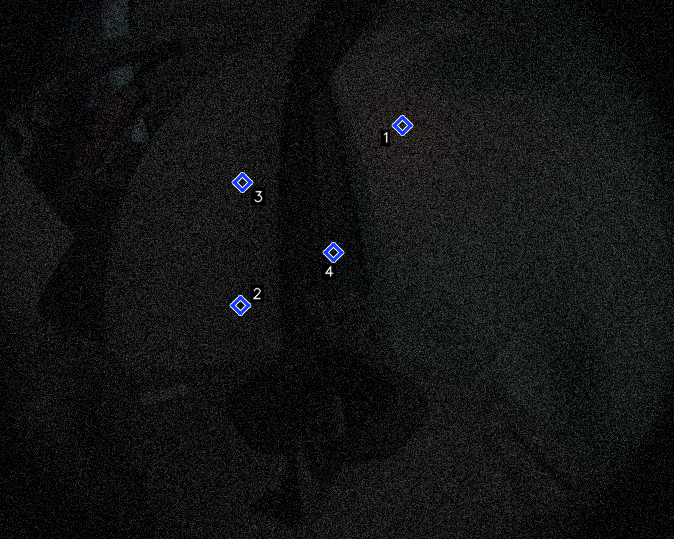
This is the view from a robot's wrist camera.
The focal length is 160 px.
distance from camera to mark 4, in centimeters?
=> 18.1
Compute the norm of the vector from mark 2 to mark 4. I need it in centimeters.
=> 15.3
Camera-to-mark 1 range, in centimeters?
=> 13.8
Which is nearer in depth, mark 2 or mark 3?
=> mark 2
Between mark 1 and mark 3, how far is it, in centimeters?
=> 26.2
